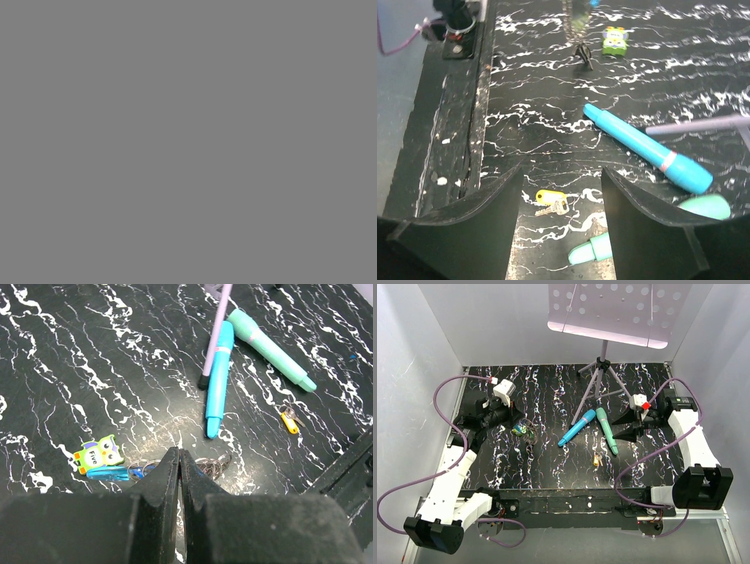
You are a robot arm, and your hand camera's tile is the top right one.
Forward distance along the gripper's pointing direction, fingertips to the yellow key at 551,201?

The yellow key at 551,201 lies ahead of the gripper tips, along the gripper axis, by 8.2 cm.

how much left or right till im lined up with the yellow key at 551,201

The left/right displacement of the yellow key at 551,201 relative to the tool tip is 1.8 cm to the left.

